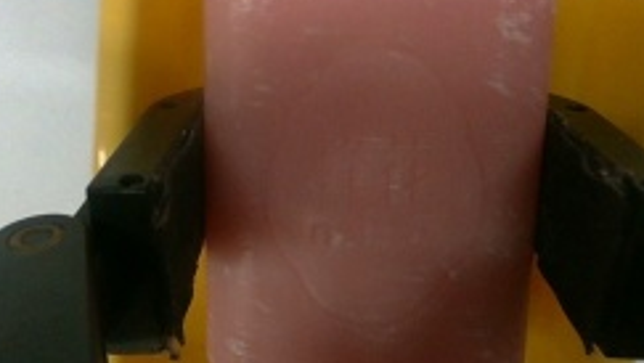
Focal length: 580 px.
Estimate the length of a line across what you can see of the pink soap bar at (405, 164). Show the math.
Physical size ≈ 4.4 cm
Opposite edges: (209, 160), (537, 167)
Size in pixels = sqrt((537 - 209)^2 + (167 - 160)^2) = 328 px
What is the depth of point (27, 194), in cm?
13.8
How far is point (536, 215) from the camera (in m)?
0.080
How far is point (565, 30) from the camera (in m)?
0.109
